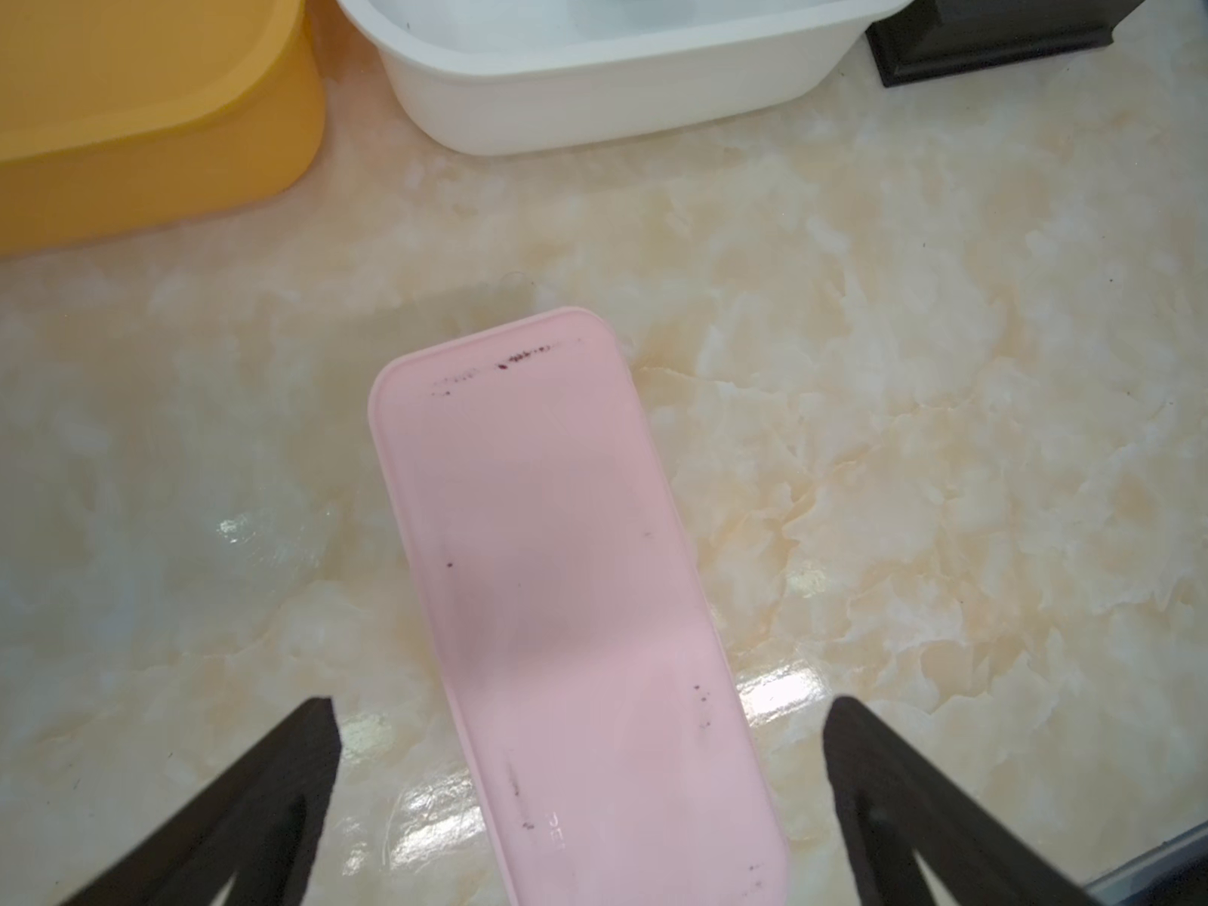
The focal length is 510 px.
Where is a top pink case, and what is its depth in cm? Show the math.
Pixel: (556, 565)
Endpoints: (442, 678), (704, 595)
Span in the image = sqrt((704 - 442)**2 + (678 - 595)**2) = 275 px
Real span ~ 8.7 cm
Distance from the camera = focal length * real span / span in the image = 510 * 8.7 / 275 = 16.1 cm
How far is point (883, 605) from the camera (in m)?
0.240
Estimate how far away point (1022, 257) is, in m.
0.273
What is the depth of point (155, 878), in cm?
5.8
